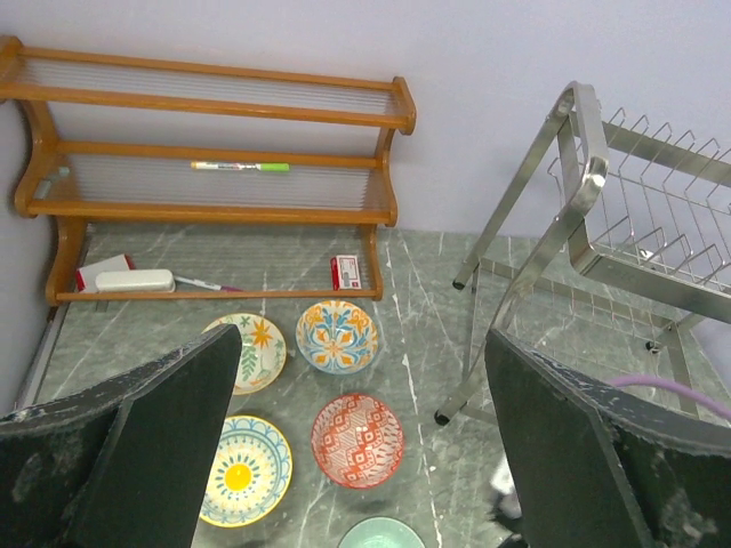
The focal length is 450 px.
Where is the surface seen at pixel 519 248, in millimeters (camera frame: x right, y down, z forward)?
(320, -59, 922)

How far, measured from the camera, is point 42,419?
0.238 feet

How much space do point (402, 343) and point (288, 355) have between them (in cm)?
18.5

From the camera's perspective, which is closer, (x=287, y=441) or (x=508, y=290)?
(x=508, y=290)

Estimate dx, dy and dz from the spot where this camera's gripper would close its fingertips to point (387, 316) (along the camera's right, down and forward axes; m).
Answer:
(0.038, 0.048, 0.603)

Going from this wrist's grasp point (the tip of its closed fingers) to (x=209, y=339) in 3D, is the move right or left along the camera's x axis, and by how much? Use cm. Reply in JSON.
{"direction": "left", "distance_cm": 4.5}

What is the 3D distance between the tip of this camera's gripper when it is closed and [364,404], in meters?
0.479

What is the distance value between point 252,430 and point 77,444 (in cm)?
52.3

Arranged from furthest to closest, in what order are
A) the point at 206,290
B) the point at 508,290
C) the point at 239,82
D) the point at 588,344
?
the point at 588,344, the point at 206,290, the point at 239,82, the point at 508,290

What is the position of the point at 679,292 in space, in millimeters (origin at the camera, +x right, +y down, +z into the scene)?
(279, 14, 392)

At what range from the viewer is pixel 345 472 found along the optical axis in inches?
22.52

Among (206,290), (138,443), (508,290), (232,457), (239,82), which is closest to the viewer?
(138,443)

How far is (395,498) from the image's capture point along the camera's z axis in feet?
1.902

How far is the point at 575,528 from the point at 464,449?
1.970ft

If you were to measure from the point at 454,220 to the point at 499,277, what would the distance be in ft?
0.469

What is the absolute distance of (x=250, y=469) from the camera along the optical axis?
0.555 meters

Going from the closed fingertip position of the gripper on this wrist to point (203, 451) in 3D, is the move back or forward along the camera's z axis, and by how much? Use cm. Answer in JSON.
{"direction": "back", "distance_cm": 3.1}

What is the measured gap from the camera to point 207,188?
0.732 m

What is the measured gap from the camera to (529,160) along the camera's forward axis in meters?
0.589

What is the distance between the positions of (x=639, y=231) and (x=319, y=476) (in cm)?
81.9

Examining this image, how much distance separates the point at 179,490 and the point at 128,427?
1.24 inches

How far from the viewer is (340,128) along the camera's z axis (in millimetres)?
691

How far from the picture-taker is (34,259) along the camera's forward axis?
0.612 meters

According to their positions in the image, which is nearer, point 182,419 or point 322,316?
point 182,419

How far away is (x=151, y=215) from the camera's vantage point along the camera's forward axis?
59.3cm

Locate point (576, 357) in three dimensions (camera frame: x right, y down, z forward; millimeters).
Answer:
(372, 142, 780)

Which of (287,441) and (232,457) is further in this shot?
(287,441)
